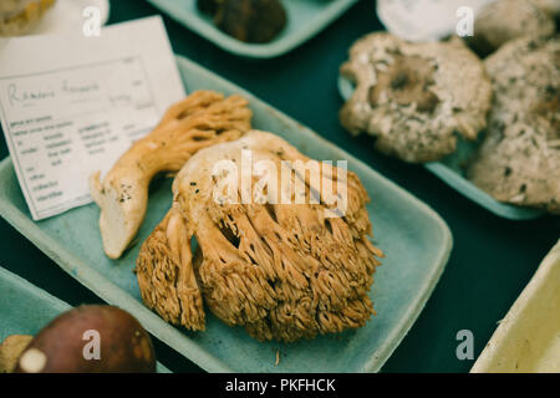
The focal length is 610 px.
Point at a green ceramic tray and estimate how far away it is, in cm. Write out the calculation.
Location: (458, 178)
Opposite edges: (339, 81), (535, 218)
Size in the image = √((535 − 339)² + (218 − 81)²) = 239 px
Real size ≈ 13.3 cm
Depth = focal length × real size ÷ size in the image = 610 × 13.3 ÷ 239 = 33.9 cm
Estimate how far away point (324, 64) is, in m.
0.402
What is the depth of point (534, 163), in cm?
32.5
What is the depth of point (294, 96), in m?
0.390
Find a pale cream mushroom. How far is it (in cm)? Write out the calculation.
Location: (159, 158)
Opposite edges: (100, 223), (239, 96)
Size in the image = √((239 − 100)² + (223 − 96)²) = 188 px
Real size ≈ 9.5 cm
Depth = focal length × real size ÷ size in the image = 610 × 9.5 ÷ 188 = 30.8 cm
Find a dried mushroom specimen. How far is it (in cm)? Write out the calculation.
Location: (261, 250)
Opposite edges: (149, 238), (378, 263)
Size in the image = √((378 − 149)² + (263 − 238)²) = 230 px
Real size ≈ 10.3 cm
Depth = focal length × real size ÷ size in the image = 610 × 10.3 ÷ 230 = 27.3 cm
